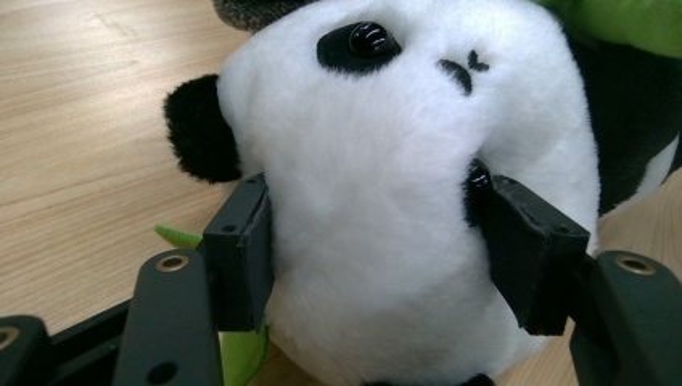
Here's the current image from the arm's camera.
> Tell me if pixel (597, 309) is beyond 0.039 m from the camera. True or false?
True
> What distance separates pixel (187, 256) from the camera? Roughly is fine.
It's roughly 0.07 m from the lens.
> I need to know if pixel (509, 348) is closer than 0.07 m to the camera. True or false?
False
> Estimate how far from the lens pixel (420, 211) is. Roughly is fine.
Looks like 0.08 m.
> What's the depth of pixel (480, 105) in this frame? Roughly is fine.
The depth is 0.08 m.
> What is the depth value of pixel (576, 174)? Roughly is fine.
Approximately 0.09 m.
> What distance is there between pixel (187, 256) and pixel (576, 174)? Roughly is fine.
About 0.09 m, straight-line.
> Depth to pixel (517, 73), please. Roughly is fine.
Pixel (517, 73) sits about 0.09 m away.
